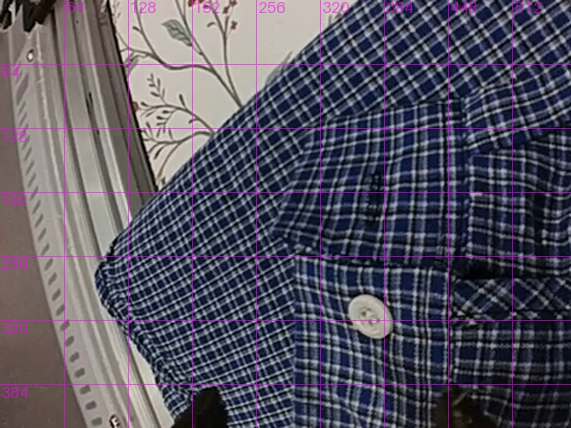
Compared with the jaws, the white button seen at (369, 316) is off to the right.
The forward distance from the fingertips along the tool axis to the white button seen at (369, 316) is 2.4 centimetres.
